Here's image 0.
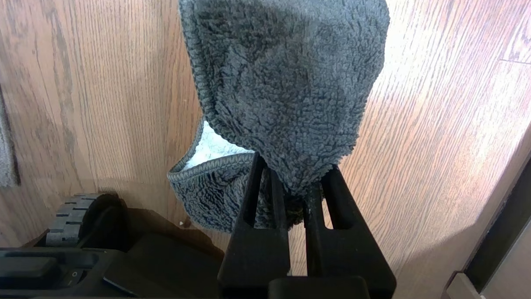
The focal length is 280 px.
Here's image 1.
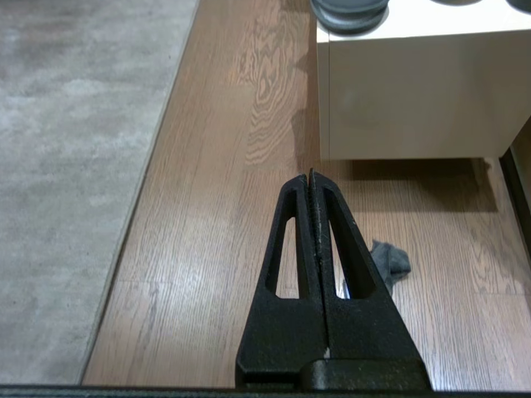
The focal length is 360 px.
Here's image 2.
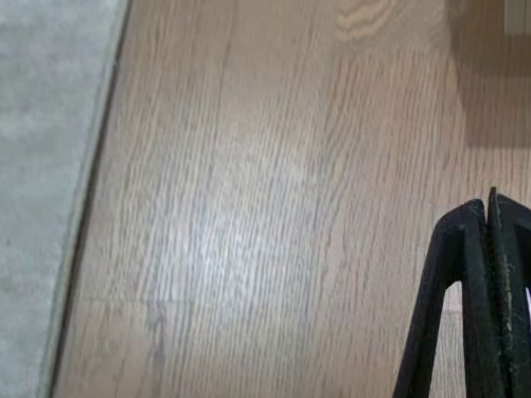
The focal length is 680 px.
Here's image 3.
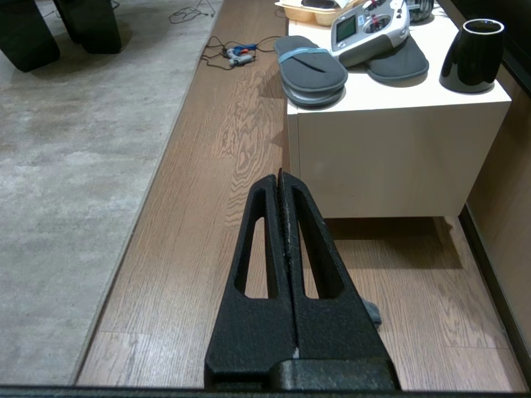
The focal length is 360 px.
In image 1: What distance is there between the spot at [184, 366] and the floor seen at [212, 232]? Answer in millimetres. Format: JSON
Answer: {"estimate_mm": 291}
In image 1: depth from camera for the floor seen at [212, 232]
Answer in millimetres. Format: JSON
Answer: {"estimate_mm": 845}
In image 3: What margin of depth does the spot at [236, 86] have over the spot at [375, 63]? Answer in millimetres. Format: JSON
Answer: {"estimate_mm": 817}
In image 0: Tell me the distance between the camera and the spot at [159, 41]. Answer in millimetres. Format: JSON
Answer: {"estimate_mm": 423}
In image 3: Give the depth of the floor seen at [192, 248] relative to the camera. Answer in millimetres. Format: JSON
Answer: {"estimate_mm": 958}
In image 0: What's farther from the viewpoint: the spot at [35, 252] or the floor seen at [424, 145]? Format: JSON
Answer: {"estimate": "floor seen at [424, 145]"}
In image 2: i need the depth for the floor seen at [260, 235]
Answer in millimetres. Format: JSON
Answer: {"estimate_mm": 765}
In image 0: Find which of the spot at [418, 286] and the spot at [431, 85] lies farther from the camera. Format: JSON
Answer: {"estimate": "spot at [418, 286]"}
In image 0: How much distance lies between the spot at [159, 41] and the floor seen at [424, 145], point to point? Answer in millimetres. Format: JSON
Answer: {"estimate_mm": 464}
